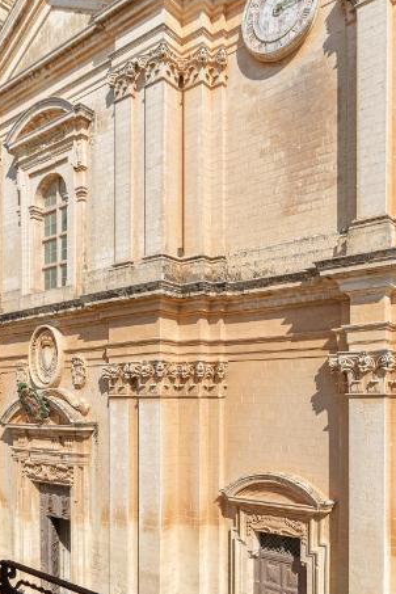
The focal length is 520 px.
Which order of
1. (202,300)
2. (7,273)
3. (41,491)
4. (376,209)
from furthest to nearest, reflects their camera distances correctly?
(7,273)
(41,491)
(202,300)
(376,209)

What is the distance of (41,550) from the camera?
1258 cm

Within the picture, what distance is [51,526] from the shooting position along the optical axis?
1278 cm

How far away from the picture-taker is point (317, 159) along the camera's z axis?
10362 millimetres

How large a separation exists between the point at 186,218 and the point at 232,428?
4.53m

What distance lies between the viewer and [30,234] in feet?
48.3

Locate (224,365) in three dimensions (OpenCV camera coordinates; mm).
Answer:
(560, 1450, 10777)

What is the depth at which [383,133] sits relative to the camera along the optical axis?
9.21 meters

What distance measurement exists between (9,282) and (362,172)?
404 inches

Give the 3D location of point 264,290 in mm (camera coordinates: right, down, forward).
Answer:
(1264, -64, 10141)

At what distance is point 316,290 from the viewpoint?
957 cm

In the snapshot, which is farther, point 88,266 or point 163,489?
point 88,266

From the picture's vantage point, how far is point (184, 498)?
1033 centimetres

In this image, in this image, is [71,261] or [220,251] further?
[71,261]

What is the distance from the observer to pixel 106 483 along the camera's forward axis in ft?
37.2

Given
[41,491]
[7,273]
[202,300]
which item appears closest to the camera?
[202,300]

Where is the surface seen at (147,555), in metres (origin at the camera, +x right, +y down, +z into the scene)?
(-1.04, 5.24, 9.85)

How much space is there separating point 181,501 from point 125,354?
11.0ft

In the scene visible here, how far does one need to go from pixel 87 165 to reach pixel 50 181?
166 centimetres

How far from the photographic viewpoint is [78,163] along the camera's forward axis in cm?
1366

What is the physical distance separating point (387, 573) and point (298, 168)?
24.4 ft

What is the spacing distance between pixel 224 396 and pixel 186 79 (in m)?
6.75
